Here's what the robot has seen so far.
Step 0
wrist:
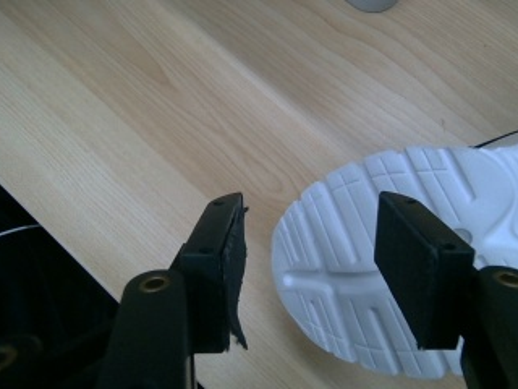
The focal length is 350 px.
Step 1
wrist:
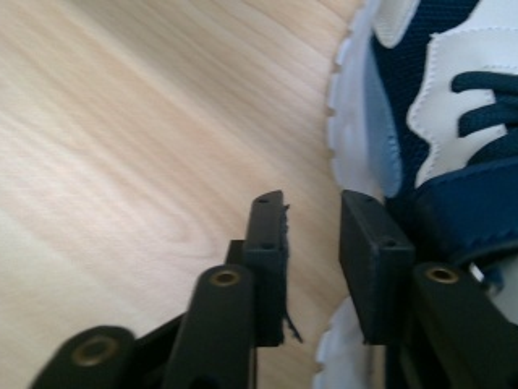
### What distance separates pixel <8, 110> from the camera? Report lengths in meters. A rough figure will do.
0.15 m

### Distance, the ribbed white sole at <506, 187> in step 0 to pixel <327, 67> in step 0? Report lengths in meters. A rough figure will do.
0.14 m

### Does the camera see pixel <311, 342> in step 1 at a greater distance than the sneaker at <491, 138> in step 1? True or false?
true

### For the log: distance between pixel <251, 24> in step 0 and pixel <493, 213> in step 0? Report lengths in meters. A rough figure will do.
0.20 m

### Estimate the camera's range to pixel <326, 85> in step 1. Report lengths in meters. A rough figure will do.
0.15 m

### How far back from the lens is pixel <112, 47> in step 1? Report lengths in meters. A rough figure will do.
0.15 m

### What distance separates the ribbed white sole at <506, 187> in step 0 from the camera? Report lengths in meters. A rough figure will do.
0.13 m

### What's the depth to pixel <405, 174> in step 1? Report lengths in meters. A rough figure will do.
0.09 m

